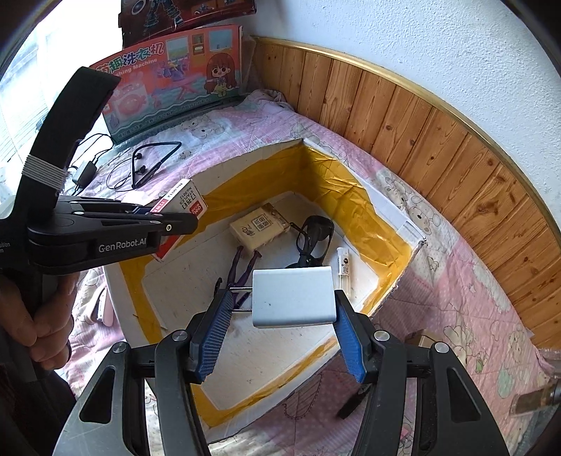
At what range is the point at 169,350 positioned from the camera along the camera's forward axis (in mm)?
65

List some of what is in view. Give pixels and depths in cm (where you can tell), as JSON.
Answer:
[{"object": "tan packet", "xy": [259, 228], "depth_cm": 29.1}, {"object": "toy carton", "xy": [175, 81]}, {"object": "white charger plug", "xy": [293, 298], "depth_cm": 10.4}, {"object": "staple box", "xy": [182, 202]}]

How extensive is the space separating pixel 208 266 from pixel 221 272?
0.063ft

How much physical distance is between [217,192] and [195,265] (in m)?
0.099

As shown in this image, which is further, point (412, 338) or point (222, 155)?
point (222, 155)

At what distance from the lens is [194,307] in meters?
0.239

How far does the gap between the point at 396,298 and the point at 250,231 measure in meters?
0.247

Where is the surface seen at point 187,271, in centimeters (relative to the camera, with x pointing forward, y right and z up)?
(26.0, -12.3, -4.8)

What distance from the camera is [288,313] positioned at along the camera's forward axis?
3.94 inches

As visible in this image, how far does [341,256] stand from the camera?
0.313 m

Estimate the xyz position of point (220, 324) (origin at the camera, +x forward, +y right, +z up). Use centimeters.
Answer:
(9.5, -3.0, -4.3)

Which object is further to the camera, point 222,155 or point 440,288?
point 222,155

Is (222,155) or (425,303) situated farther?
(222,155)

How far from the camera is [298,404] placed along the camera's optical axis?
220 mm

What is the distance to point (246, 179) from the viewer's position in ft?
0.900

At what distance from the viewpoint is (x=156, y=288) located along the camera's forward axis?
235 mm

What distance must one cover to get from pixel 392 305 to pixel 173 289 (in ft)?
1.032

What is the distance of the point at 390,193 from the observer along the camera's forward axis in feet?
1.468
